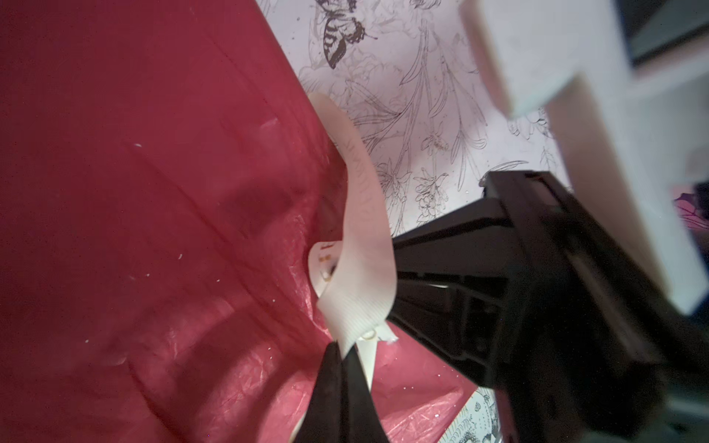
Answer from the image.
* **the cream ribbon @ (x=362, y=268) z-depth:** 9.9 centimetres
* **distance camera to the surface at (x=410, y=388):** 18.5 centimetres
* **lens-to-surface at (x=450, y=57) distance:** 29.3 centimetres
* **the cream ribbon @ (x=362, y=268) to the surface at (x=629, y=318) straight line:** 7.4 centimetres
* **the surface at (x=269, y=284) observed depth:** 14.3 centimetres
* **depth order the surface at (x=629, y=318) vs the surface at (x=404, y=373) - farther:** the surface at (x=404, y=373)
